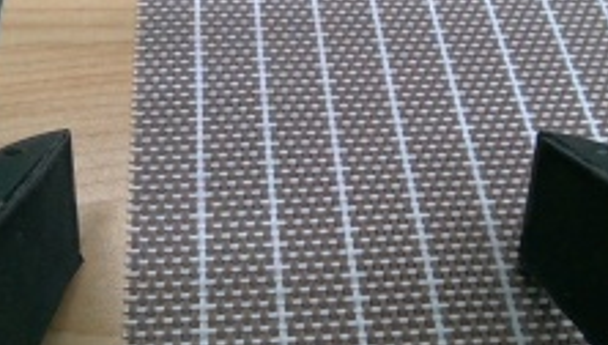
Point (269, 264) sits 10 cm from the camera.
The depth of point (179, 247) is 10 cm.
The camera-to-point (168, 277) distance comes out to 10 cm.
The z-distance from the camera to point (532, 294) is 10 cm.
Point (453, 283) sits 10 cm from the camera.
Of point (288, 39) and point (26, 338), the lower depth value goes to point (26, 338).
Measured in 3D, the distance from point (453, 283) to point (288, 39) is 6 cm.
